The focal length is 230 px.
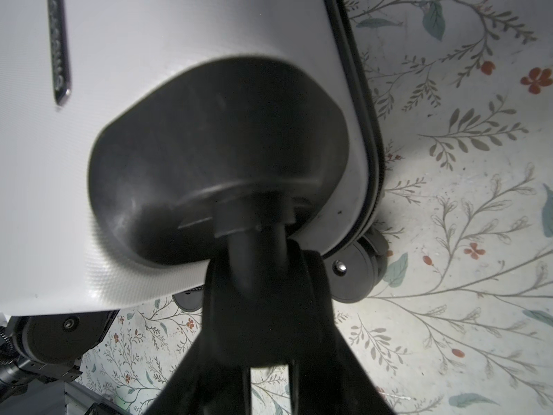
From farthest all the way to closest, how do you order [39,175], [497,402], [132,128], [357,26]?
[357,26]
[497,402]
[39,175]
[132,128]

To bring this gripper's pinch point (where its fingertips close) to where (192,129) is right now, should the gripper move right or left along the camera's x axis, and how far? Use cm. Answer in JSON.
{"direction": "left", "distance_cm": 1.8}

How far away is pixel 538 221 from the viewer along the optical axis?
6.79 inches

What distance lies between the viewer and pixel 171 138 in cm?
6.0

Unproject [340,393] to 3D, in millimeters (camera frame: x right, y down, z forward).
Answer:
(18, 50, 68)

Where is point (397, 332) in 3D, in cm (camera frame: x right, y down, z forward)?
(11.1, 10.8, 21.8)

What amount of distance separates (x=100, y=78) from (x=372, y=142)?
0.098 meters

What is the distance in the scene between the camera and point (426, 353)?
0.207m

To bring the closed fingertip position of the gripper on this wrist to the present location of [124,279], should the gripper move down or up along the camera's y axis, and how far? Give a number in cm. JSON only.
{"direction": "up", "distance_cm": 2.3}

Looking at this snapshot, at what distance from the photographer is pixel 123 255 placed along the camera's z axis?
0.082 meters

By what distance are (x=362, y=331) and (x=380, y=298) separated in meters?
0.037

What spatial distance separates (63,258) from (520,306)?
0.283 metres

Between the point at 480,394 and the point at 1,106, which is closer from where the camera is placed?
the point at 1,106

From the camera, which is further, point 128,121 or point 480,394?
point 480,394

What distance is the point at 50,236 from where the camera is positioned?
0.094m

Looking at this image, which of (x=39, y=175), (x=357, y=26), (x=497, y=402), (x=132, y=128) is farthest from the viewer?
(x=357, y=26)

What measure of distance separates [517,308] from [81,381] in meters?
0.837

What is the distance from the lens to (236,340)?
69 millimetres

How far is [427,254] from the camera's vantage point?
20.7 cm

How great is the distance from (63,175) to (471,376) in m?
0.292

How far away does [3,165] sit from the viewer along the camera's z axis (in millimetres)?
106

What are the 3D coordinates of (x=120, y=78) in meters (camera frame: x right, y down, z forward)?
(-0.045, -0.035, 0.065)

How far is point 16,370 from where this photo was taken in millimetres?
260

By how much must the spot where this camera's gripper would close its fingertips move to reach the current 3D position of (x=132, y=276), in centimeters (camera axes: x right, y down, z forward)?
(-5.1, -2.4, -0.8)

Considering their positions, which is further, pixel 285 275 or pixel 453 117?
pixel 453 117

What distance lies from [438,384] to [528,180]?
0.169 meters

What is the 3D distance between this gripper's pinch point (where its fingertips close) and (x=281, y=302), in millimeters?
33
